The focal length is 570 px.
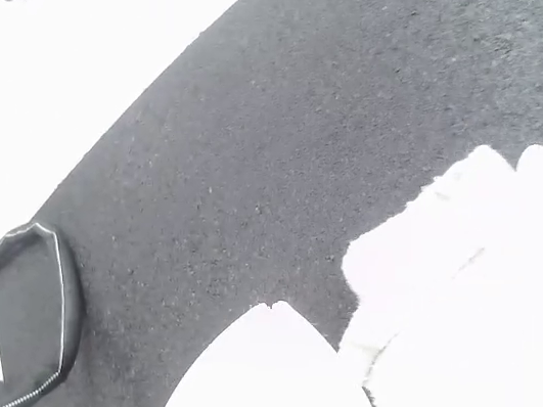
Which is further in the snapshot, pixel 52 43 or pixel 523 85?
pixel 52 43

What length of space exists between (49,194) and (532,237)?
1.204ft

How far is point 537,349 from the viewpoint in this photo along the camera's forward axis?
0.17 metres

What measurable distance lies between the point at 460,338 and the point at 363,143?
10.4 cm

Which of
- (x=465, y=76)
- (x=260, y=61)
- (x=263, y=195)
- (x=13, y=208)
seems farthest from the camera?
(x=13, y=208)

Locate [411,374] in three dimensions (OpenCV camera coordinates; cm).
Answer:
(5.0, 6.1, 18.9)

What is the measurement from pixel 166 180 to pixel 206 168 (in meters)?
0.03

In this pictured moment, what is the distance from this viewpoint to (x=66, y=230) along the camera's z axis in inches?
15.34

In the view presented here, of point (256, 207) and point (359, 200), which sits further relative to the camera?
point (256, 207)

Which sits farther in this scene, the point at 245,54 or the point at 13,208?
the point at 13,208

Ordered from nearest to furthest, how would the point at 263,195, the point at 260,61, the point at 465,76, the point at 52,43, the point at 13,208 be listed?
the point at 465,76, the point at 263,195, the point at 260,61, the point at 13,208, the point at 52,43

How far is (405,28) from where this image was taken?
0.26m

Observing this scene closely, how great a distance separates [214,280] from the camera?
0.29 metres

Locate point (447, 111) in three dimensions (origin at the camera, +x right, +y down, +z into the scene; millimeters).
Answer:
(76, -40, 233)

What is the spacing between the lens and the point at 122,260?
13.29 inches

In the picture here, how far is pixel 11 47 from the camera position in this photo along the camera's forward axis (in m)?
0.67

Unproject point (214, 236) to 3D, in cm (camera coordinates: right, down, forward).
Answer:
(-3.0, 1.7, 29.5)

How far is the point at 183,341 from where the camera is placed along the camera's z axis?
0.936 ft

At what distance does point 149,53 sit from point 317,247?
0.746 feet

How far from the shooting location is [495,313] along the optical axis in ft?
0.62

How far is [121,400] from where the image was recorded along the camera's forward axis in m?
0.30

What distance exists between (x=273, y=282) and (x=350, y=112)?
88 millimetres

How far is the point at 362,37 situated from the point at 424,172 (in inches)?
3.40
